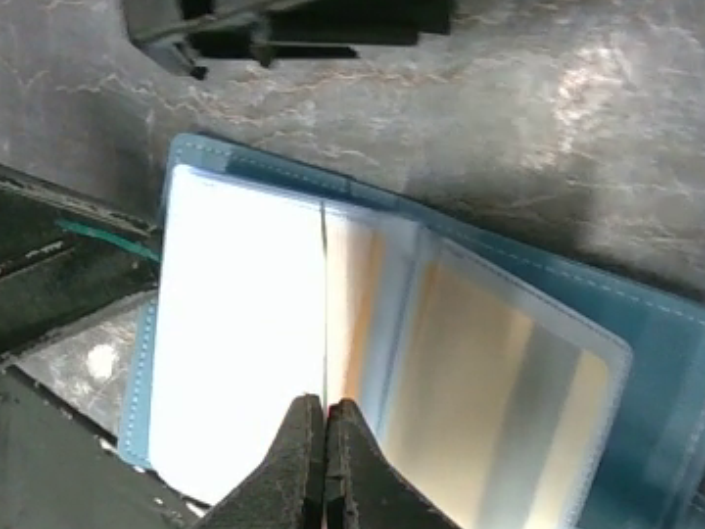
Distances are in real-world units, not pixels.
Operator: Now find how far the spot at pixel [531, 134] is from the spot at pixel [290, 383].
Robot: My estimate is 8.6cm.
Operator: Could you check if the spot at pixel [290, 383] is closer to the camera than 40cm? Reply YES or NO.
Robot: YES.
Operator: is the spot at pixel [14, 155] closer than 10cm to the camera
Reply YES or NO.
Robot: NO.
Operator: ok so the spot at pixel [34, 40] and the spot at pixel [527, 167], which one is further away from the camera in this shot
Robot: The spot at pixel [34, 40] is the more distant one.
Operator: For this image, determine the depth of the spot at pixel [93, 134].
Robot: The spot at pixel [93, 134] sits about 25.3cm away.
